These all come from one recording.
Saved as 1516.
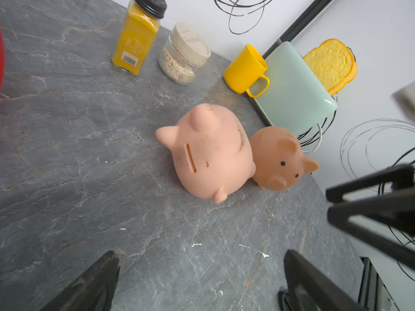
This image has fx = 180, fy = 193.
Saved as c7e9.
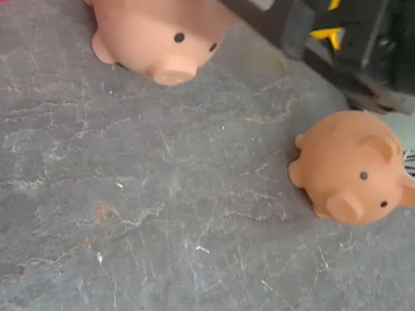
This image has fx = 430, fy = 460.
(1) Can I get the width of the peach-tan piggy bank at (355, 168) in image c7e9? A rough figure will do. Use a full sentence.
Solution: The peach-tan piggy bank at (355, 168) in image c7e9 has a width of 10cm.
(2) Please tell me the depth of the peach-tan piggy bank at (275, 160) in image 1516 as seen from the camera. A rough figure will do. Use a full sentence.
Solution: The peach-tan piggy bank at (275, 160) in image 1516 lies at roughly 30cm from the camera.
